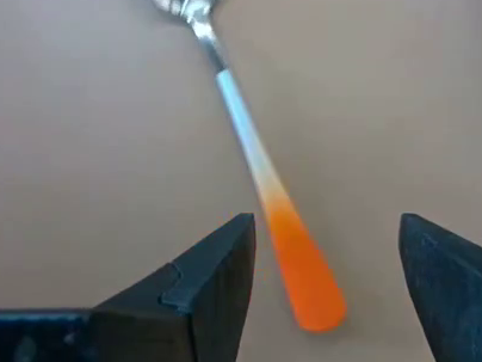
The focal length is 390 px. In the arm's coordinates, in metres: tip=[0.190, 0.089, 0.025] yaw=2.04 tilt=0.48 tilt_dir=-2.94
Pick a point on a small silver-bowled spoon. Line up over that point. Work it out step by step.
Small silver-bowled spoon: pixel (247, 153)
Spot straight below the gripper: (310, 225)
Offset right in the image ≈ -0.023 m
Offset up in the image ≈ 0.025 m
Image right, in the arm's axes = (cos(yaw), sin(yaw)) = (cos(2.04), sin(2.04)) = (-0.452, 0.892)
Image up, in the arm's axes = (-sin(yaw), cos(yaw)) = (-0.892, -0.452)
Move = offset right · image right + offset up · image up = -0.023 · (-0.452, 0.892) + 0.025 · (-0.892, -0.452) = (-0.012, -0.032) m
Target = tip + move = (0.190, 0.089) + (-0.012, -0.032) = (0.178, 0.057) m
Length of the move = √((-0.012)² + (-0.032)²) = 0.034 m
Already lined up (within 0.02 m)? 0.034 ≥ 0.02, so no
